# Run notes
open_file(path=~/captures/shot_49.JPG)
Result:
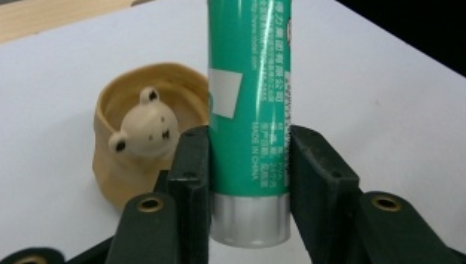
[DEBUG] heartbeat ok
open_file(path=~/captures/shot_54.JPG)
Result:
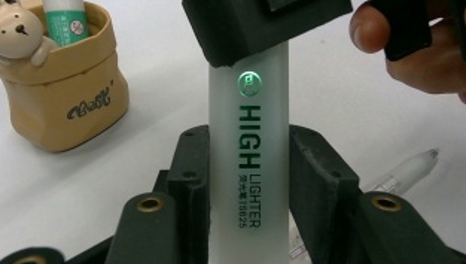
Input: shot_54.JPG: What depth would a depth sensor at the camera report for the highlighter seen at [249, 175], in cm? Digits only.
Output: 8.5
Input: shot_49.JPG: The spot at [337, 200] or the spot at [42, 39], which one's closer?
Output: spot at [337, 200]
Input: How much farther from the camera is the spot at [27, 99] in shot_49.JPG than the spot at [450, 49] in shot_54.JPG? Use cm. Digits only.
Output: 15.2
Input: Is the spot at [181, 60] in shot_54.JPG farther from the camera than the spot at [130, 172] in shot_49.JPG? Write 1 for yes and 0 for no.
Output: 1
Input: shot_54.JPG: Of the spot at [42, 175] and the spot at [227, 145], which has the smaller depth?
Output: spot at [227, 145]
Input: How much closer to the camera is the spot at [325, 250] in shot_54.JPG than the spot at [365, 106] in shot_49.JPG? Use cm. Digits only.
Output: 28.1
